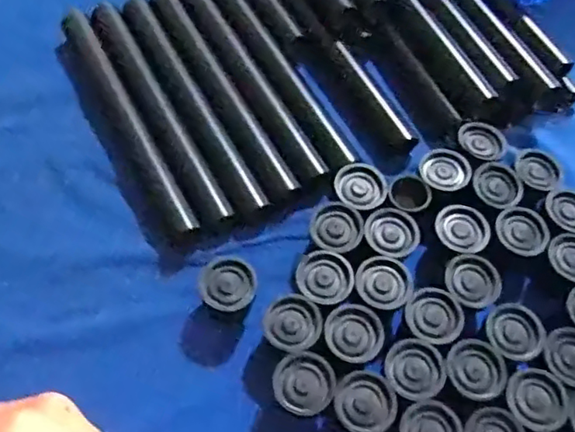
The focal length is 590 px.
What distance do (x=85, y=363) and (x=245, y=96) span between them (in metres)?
0.224

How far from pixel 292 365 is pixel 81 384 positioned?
0.133 m

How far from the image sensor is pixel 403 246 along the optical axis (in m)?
0.386

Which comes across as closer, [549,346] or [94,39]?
[549,346]

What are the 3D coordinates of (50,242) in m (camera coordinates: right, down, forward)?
(-0.162, 0.018, 0.401)

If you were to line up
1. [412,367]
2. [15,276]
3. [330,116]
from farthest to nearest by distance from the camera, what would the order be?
1. [330,116]
2. [15,276]
3. [412,367]

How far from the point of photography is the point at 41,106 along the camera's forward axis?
455mm

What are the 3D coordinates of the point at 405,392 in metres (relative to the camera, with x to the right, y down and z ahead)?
(0.068, 0.101, 0.338)

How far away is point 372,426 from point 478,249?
0.442 feet

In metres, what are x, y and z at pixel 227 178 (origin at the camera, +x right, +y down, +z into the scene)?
(-0.042, -0.026, 0.409)

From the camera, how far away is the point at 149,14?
48.2 centimetres

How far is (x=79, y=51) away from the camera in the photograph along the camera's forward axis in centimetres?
46.4

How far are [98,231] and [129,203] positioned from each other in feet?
0.096

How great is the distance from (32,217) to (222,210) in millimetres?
133

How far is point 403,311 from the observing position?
0.363 metres

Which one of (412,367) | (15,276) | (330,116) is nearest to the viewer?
(412,367)

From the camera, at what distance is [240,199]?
402 mm

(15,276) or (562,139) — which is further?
(562,139)

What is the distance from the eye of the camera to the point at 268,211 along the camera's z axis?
40.0cm

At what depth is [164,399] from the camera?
36.3 cm

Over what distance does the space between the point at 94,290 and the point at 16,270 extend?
0.180 feet

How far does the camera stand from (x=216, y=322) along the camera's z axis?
0.378 metres

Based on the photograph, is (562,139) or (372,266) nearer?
(372,266)
